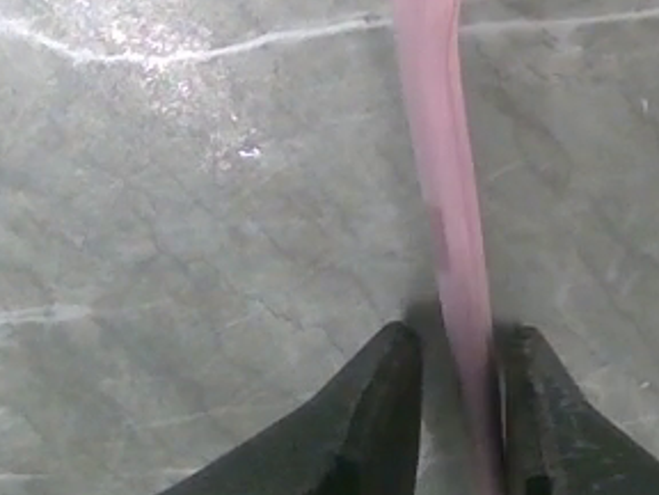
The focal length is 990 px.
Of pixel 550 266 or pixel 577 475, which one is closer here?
pixel 577 475

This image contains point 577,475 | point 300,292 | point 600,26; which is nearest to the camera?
point 577,475

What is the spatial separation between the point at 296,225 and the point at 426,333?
26mm

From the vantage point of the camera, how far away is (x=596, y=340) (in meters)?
0.15

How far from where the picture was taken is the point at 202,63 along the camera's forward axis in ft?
0.47

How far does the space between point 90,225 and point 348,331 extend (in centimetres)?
4.1

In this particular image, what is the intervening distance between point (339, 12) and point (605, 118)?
40 millimetres

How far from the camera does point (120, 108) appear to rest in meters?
0.15

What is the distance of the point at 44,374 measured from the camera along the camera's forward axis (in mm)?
163

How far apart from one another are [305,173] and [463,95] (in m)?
0.03

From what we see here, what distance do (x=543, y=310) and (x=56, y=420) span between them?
7.9 centimetres

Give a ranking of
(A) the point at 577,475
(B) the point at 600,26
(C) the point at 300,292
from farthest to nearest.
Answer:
1. (C) the point at 300,292
2. (B) the point at 600,26
3. (A) the point at 577,475

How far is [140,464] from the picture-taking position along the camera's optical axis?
0.17 metres

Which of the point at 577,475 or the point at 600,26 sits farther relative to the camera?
the point at 600,26

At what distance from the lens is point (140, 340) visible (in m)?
0.16

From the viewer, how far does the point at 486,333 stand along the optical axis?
0.15 meters

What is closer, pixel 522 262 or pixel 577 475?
pixel 577 475

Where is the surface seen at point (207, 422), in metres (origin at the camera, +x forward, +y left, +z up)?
(0.163, 0.018, -0.028)

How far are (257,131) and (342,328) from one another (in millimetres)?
33

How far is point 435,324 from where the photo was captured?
15.1 centimetres

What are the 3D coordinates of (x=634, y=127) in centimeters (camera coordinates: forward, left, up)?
(13.5, -4.3, 1.7)

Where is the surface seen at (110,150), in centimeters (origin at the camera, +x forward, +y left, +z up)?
(14.9, 3.0, 1.4)

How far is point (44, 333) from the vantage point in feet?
0.53
